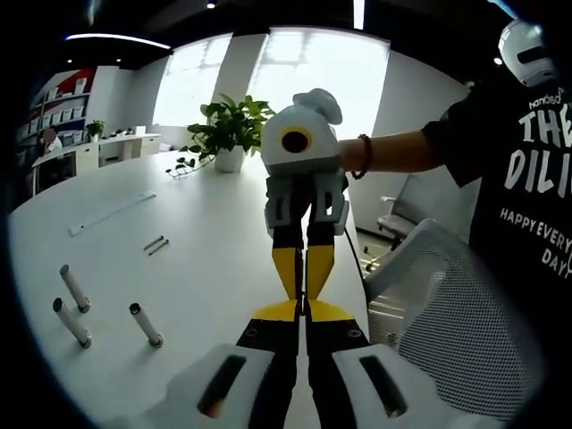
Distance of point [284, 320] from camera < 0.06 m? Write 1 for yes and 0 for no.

0

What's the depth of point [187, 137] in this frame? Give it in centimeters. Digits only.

278.0

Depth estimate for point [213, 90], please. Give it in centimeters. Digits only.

230.7

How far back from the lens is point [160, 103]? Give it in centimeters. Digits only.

269.4

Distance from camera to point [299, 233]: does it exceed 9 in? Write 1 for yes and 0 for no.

0

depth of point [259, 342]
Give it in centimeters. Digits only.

6.5

